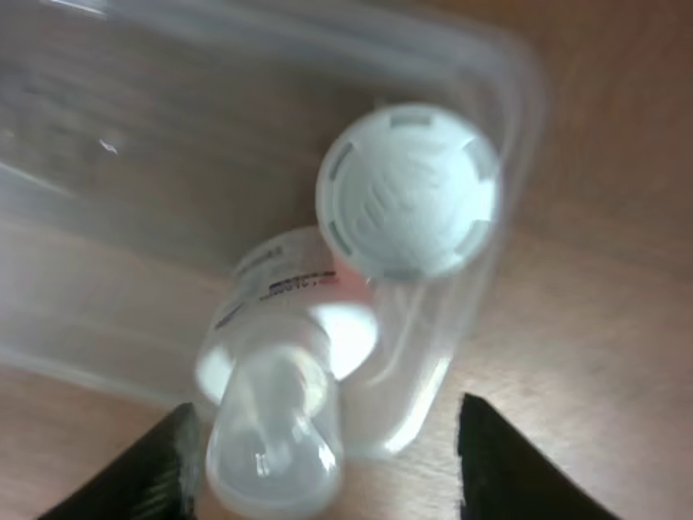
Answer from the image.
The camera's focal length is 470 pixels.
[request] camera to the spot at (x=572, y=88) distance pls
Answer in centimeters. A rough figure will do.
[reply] Its depth is about 22 cm.
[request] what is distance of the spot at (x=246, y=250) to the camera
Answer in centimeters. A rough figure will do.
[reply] Its depth is about 24 cm.
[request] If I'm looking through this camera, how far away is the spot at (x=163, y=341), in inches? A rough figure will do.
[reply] I'd estimate 10 in.
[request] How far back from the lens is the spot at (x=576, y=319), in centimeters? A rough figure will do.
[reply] Close to 25 cm.
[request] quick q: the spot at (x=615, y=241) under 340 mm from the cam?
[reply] Yep.
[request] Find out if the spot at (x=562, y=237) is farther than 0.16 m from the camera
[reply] Yep.
